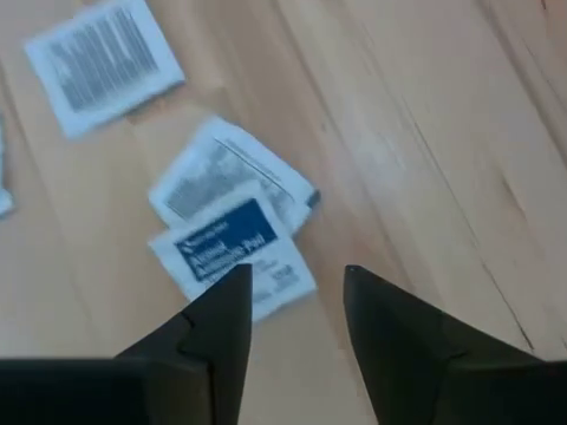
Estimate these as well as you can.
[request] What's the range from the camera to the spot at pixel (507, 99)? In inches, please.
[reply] Roughly 6.4 in.
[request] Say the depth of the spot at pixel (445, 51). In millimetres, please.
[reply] Roughly 166 mm.
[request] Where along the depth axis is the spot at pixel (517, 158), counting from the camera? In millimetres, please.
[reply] Roughly 160 mm.
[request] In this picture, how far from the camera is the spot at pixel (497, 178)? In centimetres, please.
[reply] Roughly 15.9 cm.
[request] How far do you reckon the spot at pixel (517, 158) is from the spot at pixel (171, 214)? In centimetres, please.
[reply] Roughly 14.2 cm.
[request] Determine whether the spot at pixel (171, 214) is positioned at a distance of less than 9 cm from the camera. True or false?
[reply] False.
